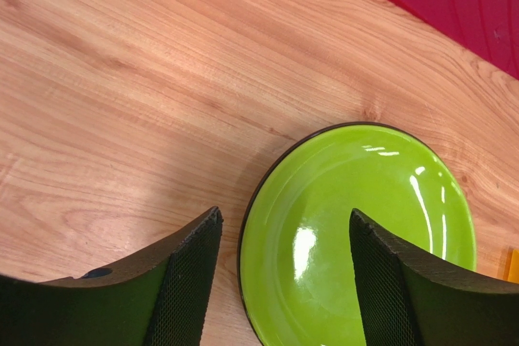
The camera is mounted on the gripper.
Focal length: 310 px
how far ahead of the gripper tips is the lime green plate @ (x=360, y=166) along its axis
In inches, please. Round it.
Approx. 2 inches.

Side offset from my fingertips to the lime green plate (inches)? Round it.
Right: 2 inches.

